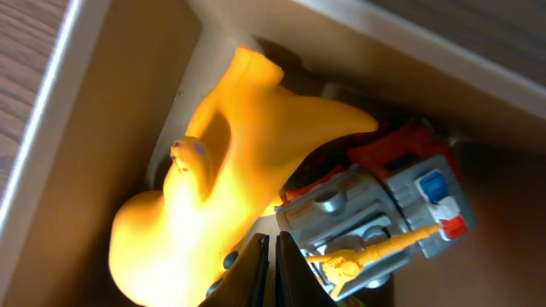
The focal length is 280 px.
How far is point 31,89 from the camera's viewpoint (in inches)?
6.93

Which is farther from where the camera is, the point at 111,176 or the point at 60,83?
the point at 111,176

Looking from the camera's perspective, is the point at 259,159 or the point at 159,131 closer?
the point at 259,159

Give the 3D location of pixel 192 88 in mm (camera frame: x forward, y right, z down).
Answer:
(177, -50, -41)

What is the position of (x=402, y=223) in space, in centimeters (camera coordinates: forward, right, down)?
(11.8, 5.6, 3.1)

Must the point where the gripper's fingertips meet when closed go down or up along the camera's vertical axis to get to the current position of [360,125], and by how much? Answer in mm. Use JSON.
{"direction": "up", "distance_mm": 47}

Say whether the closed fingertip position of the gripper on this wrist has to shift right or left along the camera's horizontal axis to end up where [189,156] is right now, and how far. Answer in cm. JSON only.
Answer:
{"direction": "left", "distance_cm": 3.1}

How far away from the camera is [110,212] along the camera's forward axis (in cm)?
16.0

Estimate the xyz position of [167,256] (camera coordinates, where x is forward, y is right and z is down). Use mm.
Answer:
(127, -47, 48)

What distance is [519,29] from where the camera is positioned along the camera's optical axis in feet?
0.592

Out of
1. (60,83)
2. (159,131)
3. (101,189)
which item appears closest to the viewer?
(60,83)

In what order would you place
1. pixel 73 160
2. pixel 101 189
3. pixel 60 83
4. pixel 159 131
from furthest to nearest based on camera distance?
pixel 159 131
pixel 101 189
pixel 73 160
pixel 60 83

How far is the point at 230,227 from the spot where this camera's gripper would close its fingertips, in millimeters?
31

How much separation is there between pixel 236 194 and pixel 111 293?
14.3cm

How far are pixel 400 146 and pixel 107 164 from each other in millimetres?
141

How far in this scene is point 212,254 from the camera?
124mm

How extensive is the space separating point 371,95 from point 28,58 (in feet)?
0.707

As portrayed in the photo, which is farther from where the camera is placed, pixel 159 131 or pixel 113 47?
pixel 159 131

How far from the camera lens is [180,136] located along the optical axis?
181 mm

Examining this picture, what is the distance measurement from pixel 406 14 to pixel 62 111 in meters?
0.195

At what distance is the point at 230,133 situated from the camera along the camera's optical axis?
0.379 ft

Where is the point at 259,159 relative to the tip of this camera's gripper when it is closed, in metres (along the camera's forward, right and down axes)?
(0.021, -0.004, -0.032)

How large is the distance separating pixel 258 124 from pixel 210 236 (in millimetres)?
53

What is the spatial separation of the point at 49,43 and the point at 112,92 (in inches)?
4.14

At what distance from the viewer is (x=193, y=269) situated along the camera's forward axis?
0.413ft

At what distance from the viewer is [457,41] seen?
181 millimetres

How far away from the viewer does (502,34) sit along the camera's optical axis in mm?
181
